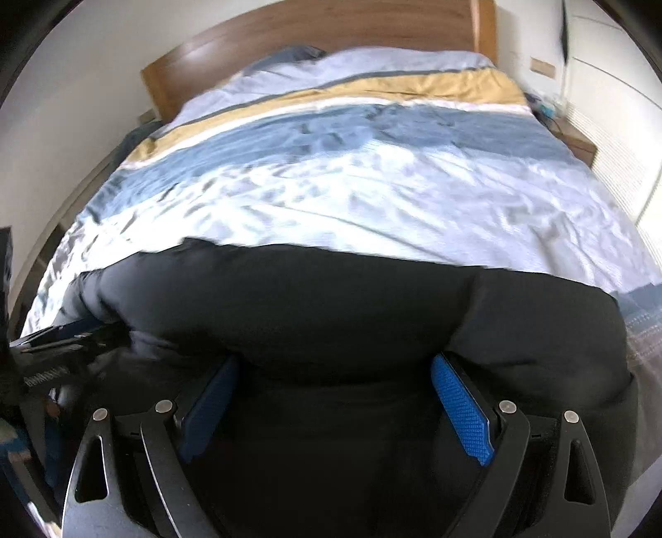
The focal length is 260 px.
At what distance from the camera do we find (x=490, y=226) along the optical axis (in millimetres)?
261

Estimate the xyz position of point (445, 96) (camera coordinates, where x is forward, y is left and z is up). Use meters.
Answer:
(0.617, -0.351, 0.605)

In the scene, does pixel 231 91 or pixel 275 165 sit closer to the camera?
pixel 275 165

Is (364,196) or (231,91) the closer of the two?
(364,196)

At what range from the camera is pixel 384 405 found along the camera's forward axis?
105 millimetres

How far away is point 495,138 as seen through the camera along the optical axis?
41.3 cm

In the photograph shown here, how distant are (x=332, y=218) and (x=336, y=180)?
90 mm

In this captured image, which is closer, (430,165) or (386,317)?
(386,317)

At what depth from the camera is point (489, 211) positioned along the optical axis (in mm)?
278

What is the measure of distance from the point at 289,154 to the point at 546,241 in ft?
1.516

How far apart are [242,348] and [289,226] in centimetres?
24.0

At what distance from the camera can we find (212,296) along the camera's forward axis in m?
0.118

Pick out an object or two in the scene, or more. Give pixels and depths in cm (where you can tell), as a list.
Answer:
- striped duvet (372, 198): 32.8 cm
- garment (352, 306): 11.3 cm
- wooden headboard (331, 29)

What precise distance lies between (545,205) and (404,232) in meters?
0.242

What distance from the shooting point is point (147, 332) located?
119mm

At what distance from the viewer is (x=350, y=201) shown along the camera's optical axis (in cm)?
33.3

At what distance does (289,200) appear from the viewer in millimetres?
363

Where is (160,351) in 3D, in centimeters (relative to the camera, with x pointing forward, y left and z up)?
(11.8, 10.1, -3.9)
